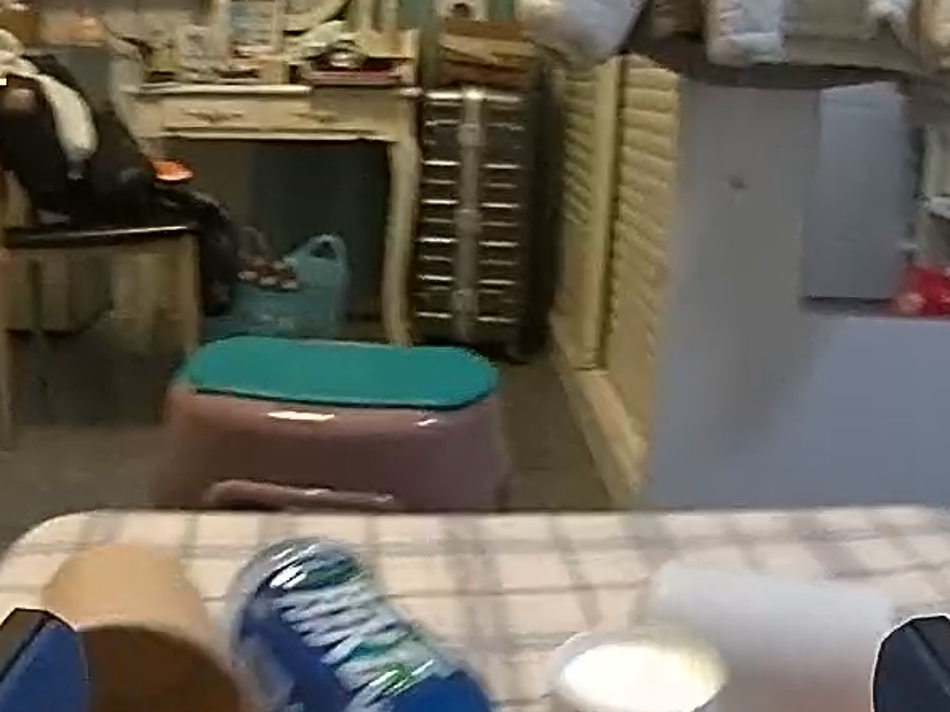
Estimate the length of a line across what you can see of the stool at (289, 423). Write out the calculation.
Physical size ≈ 31.4 cm
Edge pixels: (166, 422), (499, 425)
Apparent size = √((499 - 166)² + (425 - 422)²) = 333 px
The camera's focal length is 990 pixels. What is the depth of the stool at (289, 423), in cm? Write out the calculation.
Distance = focal length × physical size / apparent size = 990 × 31.4 / 333 = 93.4 cm
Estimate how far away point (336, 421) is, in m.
0.87
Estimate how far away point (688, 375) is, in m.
1.41
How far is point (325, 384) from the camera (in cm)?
92.8
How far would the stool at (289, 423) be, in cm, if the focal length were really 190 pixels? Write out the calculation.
Distance = focal length × physical size / apparent size = 190 × 31.4 / 333 = 17.9 cm
